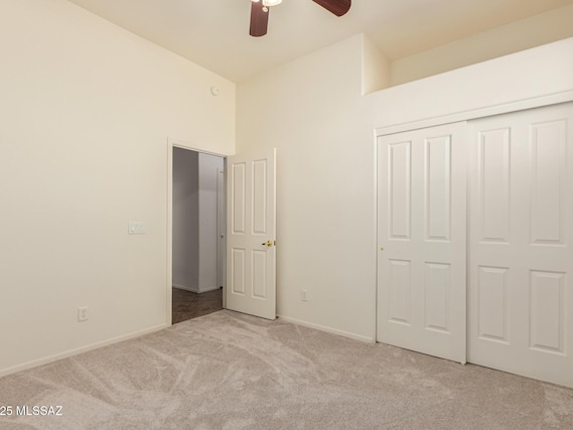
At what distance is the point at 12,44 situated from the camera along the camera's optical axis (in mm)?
2469

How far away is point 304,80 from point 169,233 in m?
2.33

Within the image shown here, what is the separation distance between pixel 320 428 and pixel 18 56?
11.3ft

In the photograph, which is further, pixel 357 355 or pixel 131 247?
pixel 131 247

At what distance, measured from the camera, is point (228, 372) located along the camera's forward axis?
96.2 inches

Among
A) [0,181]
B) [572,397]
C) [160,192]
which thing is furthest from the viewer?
[160,192]

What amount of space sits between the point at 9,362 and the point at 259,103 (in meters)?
3.50

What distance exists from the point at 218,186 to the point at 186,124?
5.97ft

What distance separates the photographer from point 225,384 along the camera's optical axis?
89.2 inches

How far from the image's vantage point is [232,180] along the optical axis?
414cm

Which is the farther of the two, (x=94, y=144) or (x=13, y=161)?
(x=94, y=144)

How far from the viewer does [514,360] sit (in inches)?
91.2

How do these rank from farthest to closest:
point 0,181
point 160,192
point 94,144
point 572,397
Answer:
point 160,192 → point 94,144 → point 0,181 → point 572,397

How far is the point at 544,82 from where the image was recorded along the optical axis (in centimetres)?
218

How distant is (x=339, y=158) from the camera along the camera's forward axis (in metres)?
3.24

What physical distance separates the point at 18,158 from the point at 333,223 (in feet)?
9.11

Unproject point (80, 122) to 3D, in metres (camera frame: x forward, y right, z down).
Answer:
(2.83, -1.85, -0.83)

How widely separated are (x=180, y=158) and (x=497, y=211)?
4738 millimetres

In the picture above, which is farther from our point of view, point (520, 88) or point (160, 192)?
point (160, 192)

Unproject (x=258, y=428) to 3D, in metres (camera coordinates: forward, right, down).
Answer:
(1.78, -0.16, 1.23)

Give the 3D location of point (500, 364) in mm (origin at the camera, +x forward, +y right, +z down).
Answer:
(2373, 1703, 1182)

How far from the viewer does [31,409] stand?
200 centimetres

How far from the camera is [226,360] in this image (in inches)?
104
